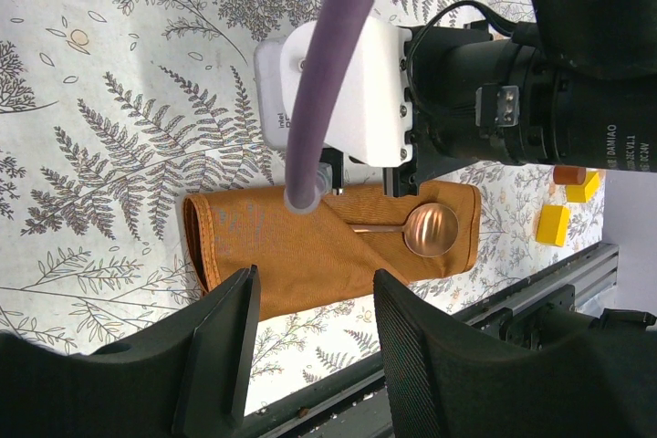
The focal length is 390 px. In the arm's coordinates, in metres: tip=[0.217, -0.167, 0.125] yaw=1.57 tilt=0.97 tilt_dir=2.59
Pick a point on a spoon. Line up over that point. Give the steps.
Spoon: at (429, 230)
Where the gripper would land: (214, 243)
Error right in the image: about 0.194 m
Error up in the image: about -0.006 m, ignoring height (the point only appears above the landing spot because of the viewpoint)
Image right, in the arm's axes = (cos(yaw), sin(yaw)) = (cos(1.57), sin(1.57)) = (0.001, 1.000)
Image up, in the arm's axes = (-sin(yaw), cos(yaw)) = (-1.000, 0.001)
Move = error right * image right + error up * image up = 0.194 * (0.001, 1.000) + (-0.006) * (-1.000, 0.001) = (0.006, 0.194) m
Target = tip + move = (0.217, -0.167) + (0.006, 0.194) = (0.223, 0.027) m
Length of the move = sqrt(0.006^2 + 0.194^2) = 0.194 m
Lined up before the move (within 0.02 m)? 0.194 >= 0.02, so no
